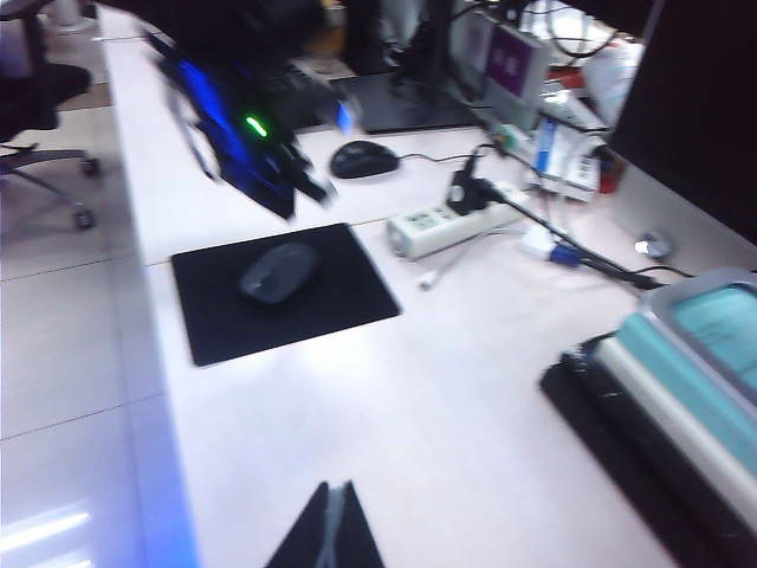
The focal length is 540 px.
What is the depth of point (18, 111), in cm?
150.2
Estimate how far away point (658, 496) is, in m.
0.42
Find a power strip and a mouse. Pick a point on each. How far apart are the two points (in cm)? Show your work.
Power strip: pixel (419, 233), depth ≈ 64.0 cm
Mouse: pixel (361, 159), depth ≈ 78.4 cm
Difference across the image ≈ 14.3 cm
Depth difference = 78.4 - 64.0 = 14.4 cm
Distance = √(difference across the image² + depth difference²) = √(14.3² + 14.4²) = 20.3 cm
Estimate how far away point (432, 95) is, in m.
1.00
